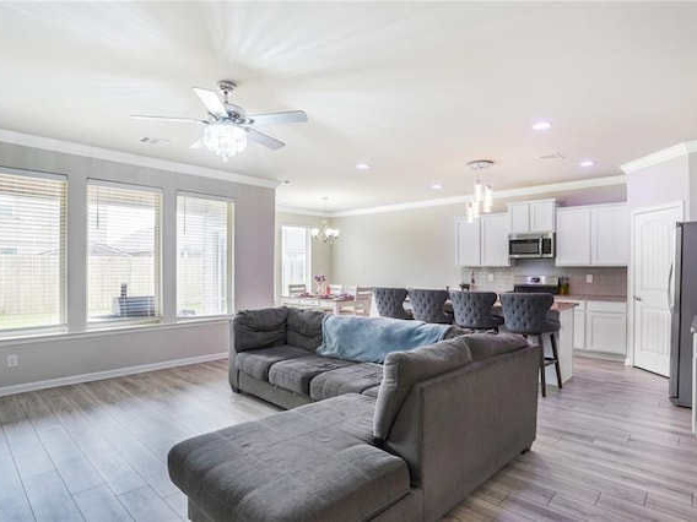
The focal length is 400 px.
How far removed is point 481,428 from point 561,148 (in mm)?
3566

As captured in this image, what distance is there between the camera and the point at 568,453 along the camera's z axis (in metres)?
2.84

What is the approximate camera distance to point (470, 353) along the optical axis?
239 cm

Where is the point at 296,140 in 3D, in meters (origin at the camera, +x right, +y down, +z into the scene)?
(-0.56, -1.31, 4.40)

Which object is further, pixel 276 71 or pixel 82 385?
pixel 82 385

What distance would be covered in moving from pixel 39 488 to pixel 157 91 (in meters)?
2.81

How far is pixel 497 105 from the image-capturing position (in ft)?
11.0

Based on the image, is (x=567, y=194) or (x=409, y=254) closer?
(x=567, y=194)

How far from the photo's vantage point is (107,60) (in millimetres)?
2714

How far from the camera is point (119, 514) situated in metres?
2.19

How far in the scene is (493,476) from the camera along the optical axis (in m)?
2.55

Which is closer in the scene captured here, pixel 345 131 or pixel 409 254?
pixel 345 131

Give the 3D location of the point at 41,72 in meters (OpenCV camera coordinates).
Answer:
(-2.18, -1.34, 2.91)

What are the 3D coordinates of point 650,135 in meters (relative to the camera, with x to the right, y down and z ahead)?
(3.10, -1.29, 4.08)

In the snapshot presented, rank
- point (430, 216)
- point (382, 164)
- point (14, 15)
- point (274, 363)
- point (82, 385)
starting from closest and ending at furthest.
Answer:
1. point (14, 15)
2. point (274, 363)
3. point (82, 385)
4. point (382, 164)
5. point (430, 216)

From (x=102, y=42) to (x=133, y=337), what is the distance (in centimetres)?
363

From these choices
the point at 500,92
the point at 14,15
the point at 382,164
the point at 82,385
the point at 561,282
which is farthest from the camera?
the point at 561,282

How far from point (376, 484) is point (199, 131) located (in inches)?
148

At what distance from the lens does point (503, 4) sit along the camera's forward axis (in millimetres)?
2067

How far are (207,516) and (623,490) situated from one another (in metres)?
2.33

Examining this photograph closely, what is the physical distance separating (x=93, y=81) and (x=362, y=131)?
2.28 metres

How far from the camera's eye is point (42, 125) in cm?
402

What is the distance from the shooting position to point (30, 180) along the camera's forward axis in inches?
174
